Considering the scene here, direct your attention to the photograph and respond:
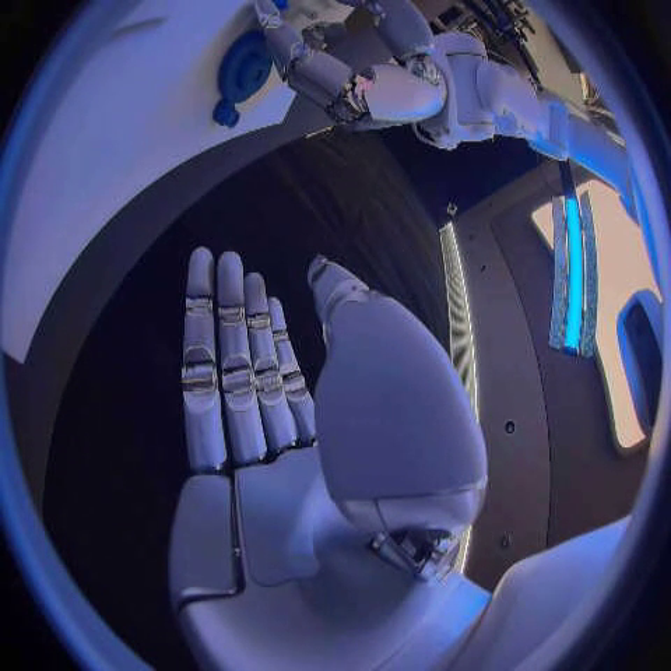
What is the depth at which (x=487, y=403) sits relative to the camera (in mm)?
1286

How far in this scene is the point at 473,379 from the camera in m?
1.465

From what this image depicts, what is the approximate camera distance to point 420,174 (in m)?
2.102

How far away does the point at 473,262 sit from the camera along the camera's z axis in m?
1.897

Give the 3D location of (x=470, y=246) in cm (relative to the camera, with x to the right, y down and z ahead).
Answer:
(185.6, -94.3, 199.1)

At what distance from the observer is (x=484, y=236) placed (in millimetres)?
1817

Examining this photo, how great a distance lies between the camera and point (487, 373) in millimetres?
1381

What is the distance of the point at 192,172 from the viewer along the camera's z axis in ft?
0.454

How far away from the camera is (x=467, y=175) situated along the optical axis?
1.838 metres

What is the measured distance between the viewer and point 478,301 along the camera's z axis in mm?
1698
